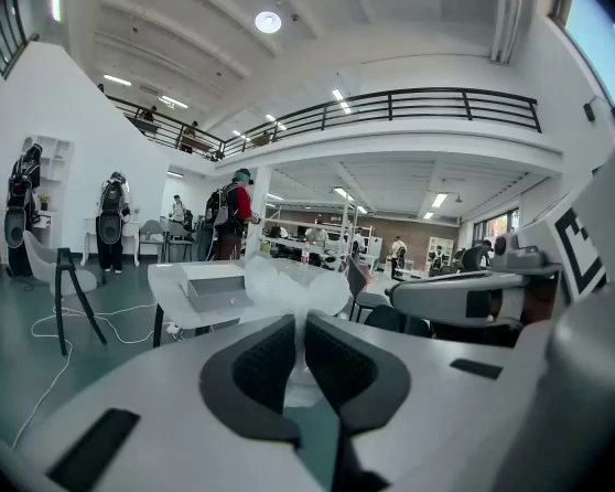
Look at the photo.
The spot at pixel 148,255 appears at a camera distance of 249 centimeters.
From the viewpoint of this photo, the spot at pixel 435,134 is 173 centimeters away.
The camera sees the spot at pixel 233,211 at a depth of 178 centimeters.
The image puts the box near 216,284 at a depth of 59 centimeters.
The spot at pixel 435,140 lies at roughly 174 centimeters from the camera.
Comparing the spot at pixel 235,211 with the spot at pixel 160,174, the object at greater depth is the spot at pixel 160,174.
